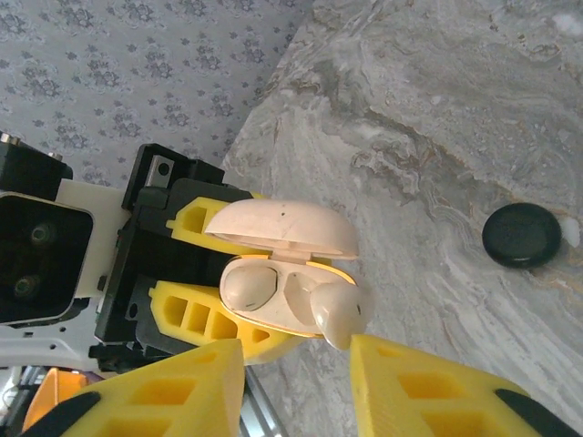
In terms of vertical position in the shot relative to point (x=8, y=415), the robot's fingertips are further up.
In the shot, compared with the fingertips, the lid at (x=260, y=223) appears higher.
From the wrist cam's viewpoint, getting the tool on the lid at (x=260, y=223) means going up.
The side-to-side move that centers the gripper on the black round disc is 16 centimetres to the right.
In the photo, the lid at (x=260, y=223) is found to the left of the gripper.
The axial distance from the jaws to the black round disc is 15 centimetres.
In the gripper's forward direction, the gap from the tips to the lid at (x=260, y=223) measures 3 centimetres.
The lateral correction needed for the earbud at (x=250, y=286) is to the left.
